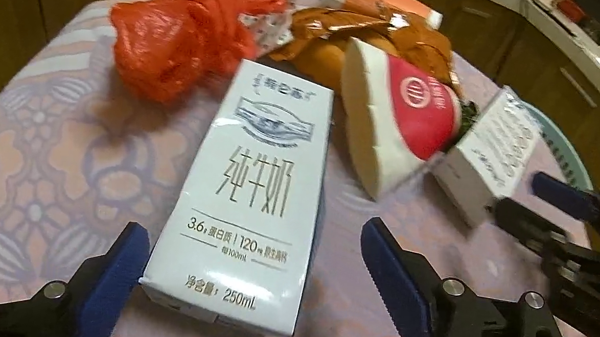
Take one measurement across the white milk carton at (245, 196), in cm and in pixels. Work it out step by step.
Actual span: about 5.2 cm
Edges: (186, 177), (318, 221)
Span in the image = sqrt((318 - 186)^2 + (221 - 177)^2) = 139 px
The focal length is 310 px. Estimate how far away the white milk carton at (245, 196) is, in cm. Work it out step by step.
Depth = focal length * actual span / span in the image = 310 * 5.2 / 139 = 11.6 cm
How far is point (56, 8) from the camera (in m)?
0.27
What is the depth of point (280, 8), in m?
0.21
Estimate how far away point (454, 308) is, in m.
0.06
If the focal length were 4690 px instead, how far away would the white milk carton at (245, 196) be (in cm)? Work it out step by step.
Depth = focal length * actual span / span in the image = 4690 * 5.2 / 139 = 175.5 cm
